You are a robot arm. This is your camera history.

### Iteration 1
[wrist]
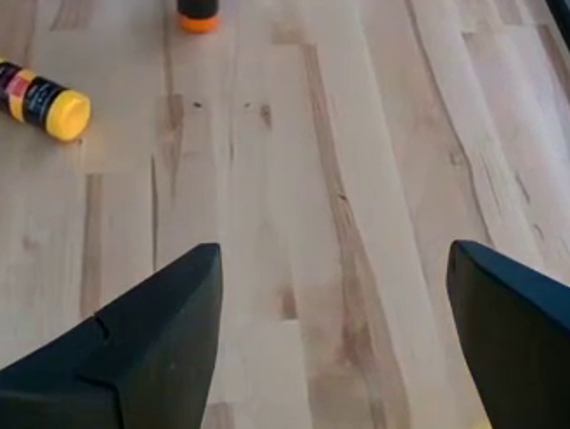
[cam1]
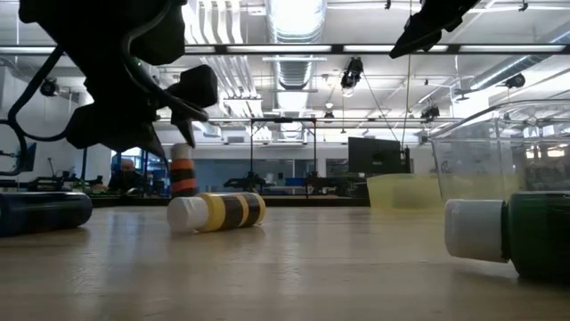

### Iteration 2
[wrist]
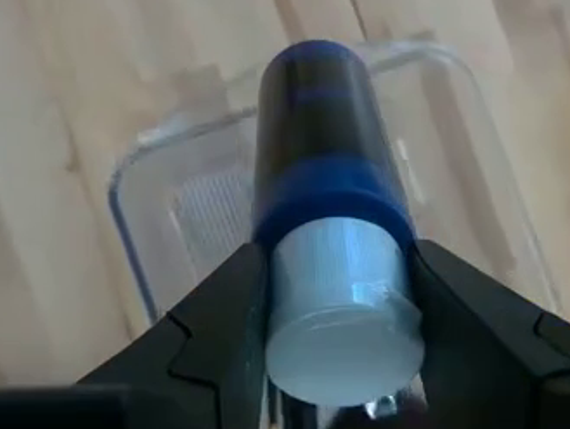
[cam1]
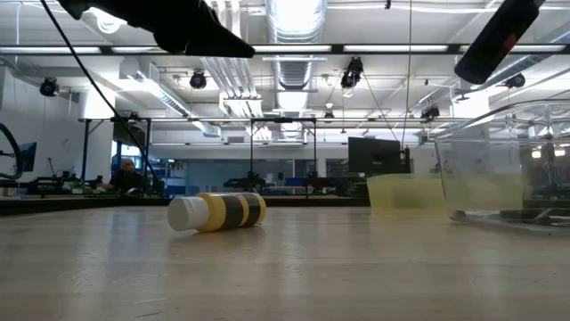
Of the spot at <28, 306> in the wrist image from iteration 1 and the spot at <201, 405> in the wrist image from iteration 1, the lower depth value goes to the spot at <201, 405> in the wrist image from iteration 1.
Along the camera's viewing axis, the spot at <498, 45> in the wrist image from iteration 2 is 34.2 cm out.
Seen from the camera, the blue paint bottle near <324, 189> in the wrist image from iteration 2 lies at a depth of 10.4 cm.
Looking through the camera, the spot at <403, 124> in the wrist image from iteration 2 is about 33.5 cm away.
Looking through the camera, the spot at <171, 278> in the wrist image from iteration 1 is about 9.0 cm away.
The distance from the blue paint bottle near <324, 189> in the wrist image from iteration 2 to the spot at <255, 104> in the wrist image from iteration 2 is 22.8 cm.
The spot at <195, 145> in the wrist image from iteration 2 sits 31.8 cm from the camera.
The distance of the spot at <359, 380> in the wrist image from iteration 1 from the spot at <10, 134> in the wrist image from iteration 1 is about 28.5 cm.
